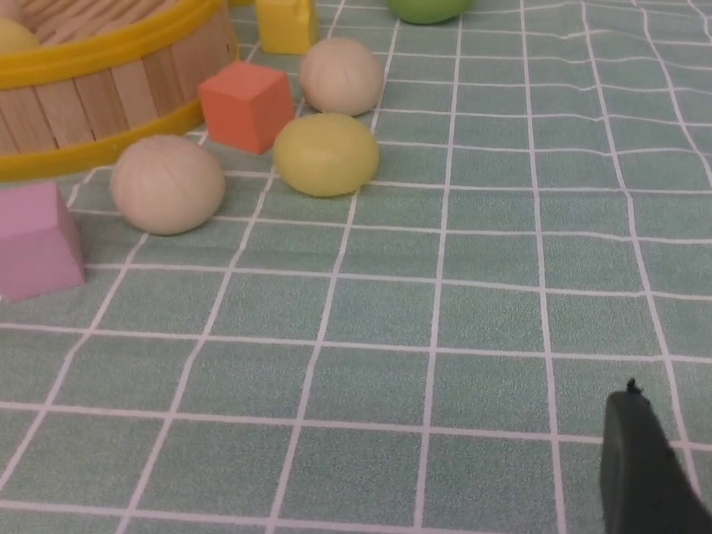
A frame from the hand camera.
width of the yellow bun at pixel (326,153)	5.5cm
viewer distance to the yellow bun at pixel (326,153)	34.1cm
